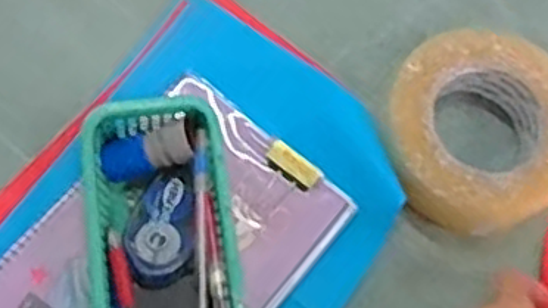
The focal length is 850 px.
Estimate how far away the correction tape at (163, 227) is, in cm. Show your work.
Endpoints: (161, 172), (161, 288)
Physical size ≈ 7.3 cm
Size in the image = 288 − 172 = 116 px
Distance = focal length × physical size / size in the image = 850 × 7.3 / 116 = 53.5 cm
